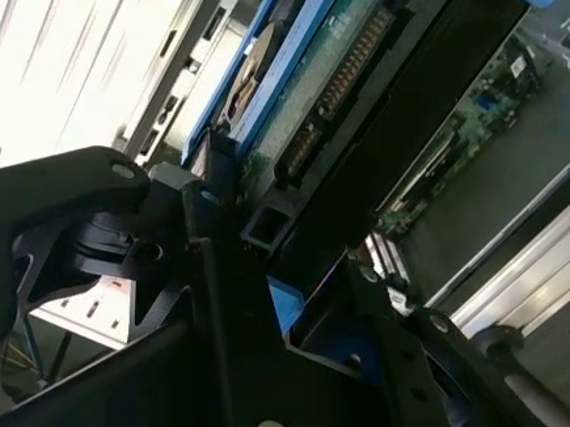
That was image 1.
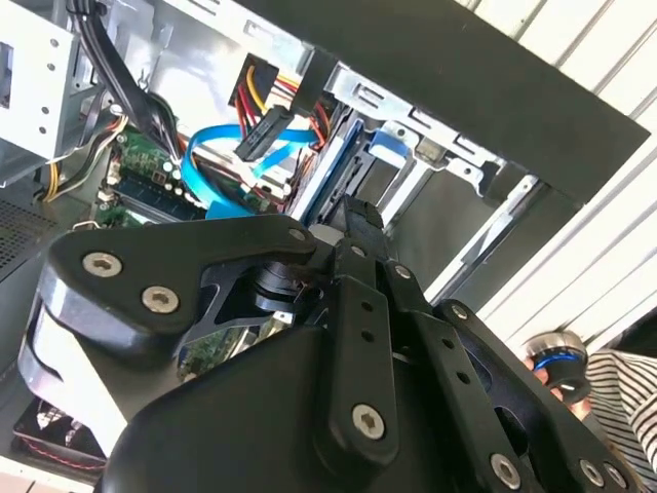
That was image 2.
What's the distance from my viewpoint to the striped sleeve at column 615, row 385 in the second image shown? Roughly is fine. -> approximately 65 centimeters
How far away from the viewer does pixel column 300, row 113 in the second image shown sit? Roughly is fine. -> approximately 16 centimeters
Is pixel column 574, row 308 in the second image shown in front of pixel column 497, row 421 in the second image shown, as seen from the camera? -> nope
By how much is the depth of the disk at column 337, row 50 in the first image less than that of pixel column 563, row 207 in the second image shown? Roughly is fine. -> 5 centimeters
